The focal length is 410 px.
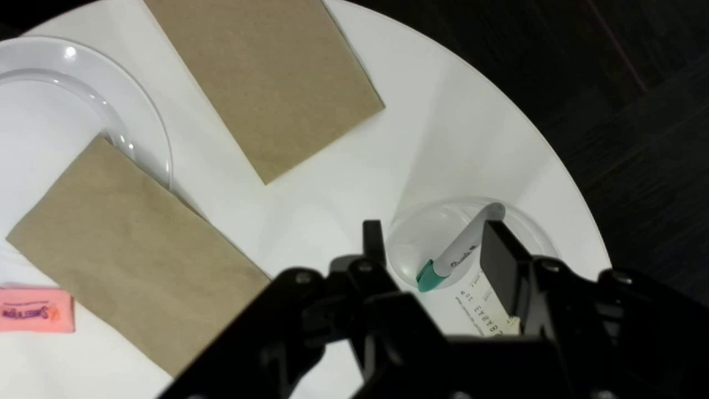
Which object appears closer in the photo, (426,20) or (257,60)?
(257,60)

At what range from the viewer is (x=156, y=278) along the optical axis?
0.30m

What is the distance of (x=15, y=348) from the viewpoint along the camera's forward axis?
304mm

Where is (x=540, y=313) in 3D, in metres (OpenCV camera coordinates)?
(0.045, 0.028, 0.101)

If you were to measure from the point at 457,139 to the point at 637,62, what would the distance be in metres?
1.00

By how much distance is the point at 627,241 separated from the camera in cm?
106.7

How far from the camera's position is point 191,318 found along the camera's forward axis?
11.81 inches

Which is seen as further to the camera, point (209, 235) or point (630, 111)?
point (630, 111)

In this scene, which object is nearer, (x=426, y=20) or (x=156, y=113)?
(x=156, y=113)

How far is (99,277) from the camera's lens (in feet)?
0.96

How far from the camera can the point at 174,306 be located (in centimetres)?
29.8

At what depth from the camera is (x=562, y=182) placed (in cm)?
29.5

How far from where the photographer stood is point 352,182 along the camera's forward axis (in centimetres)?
29.4

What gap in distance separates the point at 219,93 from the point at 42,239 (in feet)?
0.53

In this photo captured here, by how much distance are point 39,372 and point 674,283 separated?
4.353 feet

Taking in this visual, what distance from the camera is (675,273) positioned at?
1074 millimetres

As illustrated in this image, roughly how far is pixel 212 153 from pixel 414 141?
0.14m

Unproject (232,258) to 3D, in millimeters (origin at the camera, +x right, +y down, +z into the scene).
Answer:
(-91, 42, 297)

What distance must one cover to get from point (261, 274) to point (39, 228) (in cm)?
15.8

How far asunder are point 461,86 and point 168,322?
0.897ft

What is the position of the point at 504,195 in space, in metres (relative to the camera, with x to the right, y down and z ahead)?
(0.107, -0.004, 0.296)
